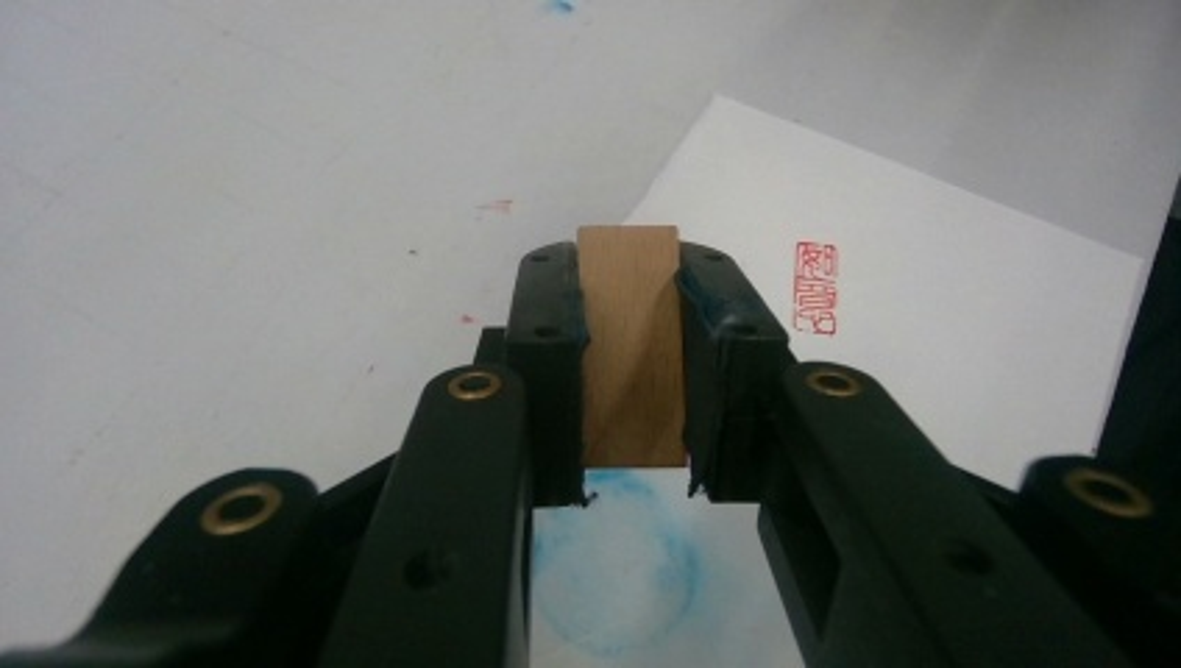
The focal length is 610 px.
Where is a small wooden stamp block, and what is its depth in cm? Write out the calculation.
Position in the image: (630, 343)
Opposite edges: (628, 225), (635, 465)
Span in the image = √((635 − 628)² + (465 − 225)²) = 240 px
True span ≈ 3.9 cm
Depth = focal length × true span / span in the image = 610 × 3.9 / 240 = 9.9 cm
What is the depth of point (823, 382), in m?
0.080
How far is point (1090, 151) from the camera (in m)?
0.204
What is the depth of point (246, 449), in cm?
18.2
